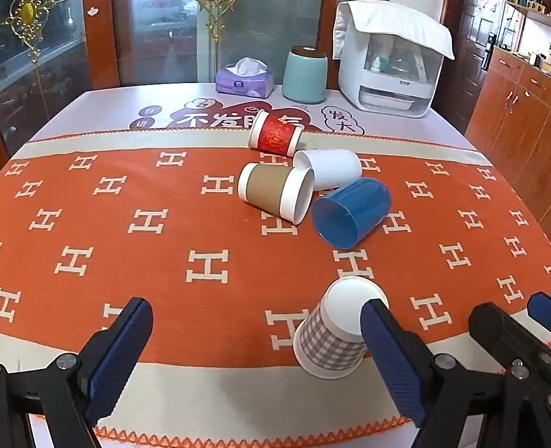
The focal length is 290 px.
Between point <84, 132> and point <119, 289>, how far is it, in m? approx. 0.432 m
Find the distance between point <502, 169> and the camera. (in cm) approx. 170.3 cm
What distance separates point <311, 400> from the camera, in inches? approx. 9.2 in
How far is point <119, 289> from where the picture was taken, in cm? approx. 28.8 cm
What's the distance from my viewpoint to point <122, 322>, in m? approx. 0.091 m
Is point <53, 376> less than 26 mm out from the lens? no
